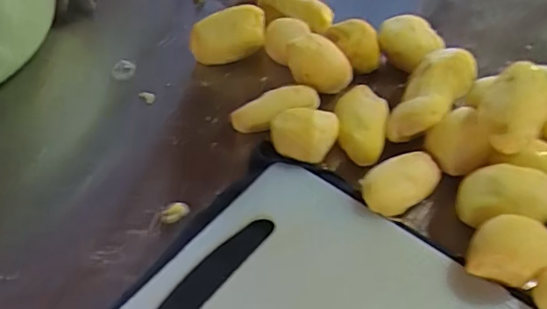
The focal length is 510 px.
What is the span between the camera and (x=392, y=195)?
428 mm

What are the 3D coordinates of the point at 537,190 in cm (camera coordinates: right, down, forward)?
(20.5, 2.8, 39.9)

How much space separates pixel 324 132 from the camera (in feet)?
1.54

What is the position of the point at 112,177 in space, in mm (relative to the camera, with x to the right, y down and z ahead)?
(-165, 24, 529)

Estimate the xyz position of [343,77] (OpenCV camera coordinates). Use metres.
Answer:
(0.074, -0.081, 0.543)

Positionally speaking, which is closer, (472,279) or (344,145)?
(472,279)

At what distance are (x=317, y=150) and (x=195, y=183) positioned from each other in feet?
0.39

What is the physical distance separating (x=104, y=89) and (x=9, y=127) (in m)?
0.11

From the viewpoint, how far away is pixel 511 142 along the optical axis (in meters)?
0.43

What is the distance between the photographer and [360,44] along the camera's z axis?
1.819 ft

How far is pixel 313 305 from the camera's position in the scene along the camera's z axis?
389mm

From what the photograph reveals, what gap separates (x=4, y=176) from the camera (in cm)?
55.0

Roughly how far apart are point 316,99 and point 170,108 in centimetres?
16.2

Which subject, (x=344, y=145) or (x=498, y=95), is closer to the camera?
(x=498, y=95)

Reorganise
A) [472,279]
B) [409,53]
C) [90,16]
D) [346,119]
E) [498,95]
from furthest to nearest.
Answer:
[90,16] > [409,53] > [346,119] > [498,95] > [472,279]

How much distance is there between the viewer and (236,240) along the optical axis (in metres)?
0.44

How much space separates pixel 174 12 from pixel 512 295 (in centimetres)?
56.7

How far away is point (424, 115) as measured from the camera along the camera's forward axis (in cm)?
46.0

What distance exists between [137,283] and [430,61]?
344 millimetres

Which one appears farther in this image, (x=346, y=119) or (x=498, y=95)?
(x=346, y=119)

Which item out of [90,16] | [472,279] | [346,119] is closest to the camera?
[472,279]

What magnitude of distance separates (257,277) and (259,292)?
0.01m

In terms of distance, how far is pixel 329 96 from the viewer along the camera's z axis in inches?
21.61
